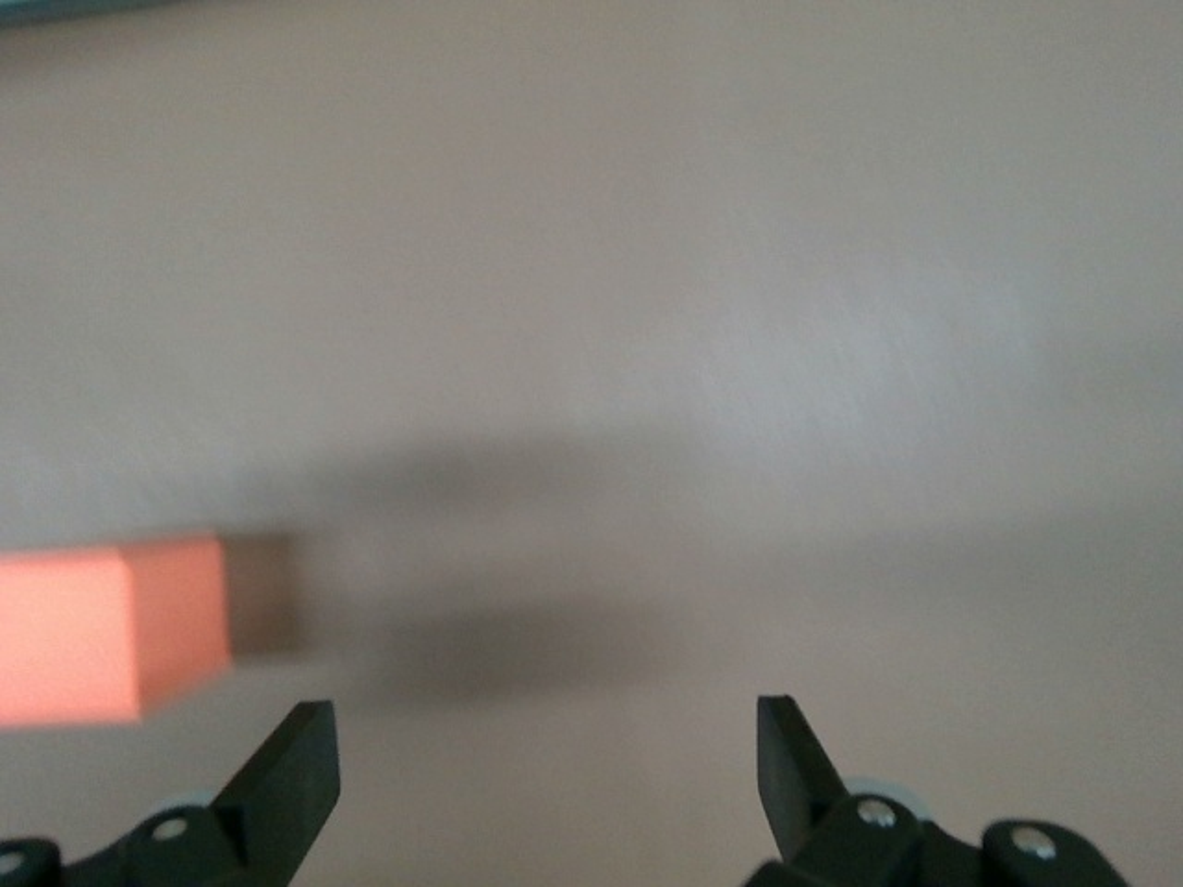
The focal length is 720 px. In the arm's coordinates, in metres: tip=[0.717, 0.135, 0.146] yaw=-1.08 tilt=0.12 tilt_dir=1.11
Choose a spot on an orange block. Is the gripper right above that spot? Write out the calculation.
Orange block: at (108, 629)
Where the gripper would land: (593, 576)
Gap right in the image ≈ -0.175 m
Gap up in the image ≈ -0.007 m
Image right, in the arm's axes = (cos(yaw), sin(yaw)) = (cos(-1.08), sin(-1.08)) = (0.471, -0.882)
Image up, in the arm's axes = (-sin(yaw), cos(yaw)) = (0.882, 0.471)
Move = gap right × image right + gap up × image up = -0.175 × (0.471, -0.882) + (-0.007) × (0.882, 0.471) = (-0.089, 0.151) m
New position = tip + move = (0.717, 0.135) + (-0.089, 0.151) = (0.628, 0.286) m
Distance to move = √((-0.089)² + 0.151²) = 0.175 m
Lined up (within 0.02 m)? 0.175 ≥ 0.02, so no
